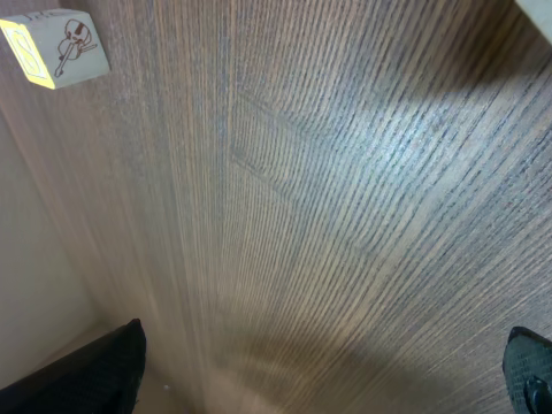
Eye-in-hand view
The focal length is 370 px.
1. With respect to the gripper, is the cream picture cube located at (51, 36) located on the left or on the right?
left
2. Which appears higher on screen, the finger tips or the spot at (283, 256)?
the spot at (283, 256)
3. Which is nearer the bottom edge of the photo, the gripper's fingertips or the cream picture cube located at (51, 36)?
the gripper's fingertips
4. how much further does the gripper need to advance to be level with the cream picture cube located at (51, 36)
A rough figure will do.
roughly 12 centimeters
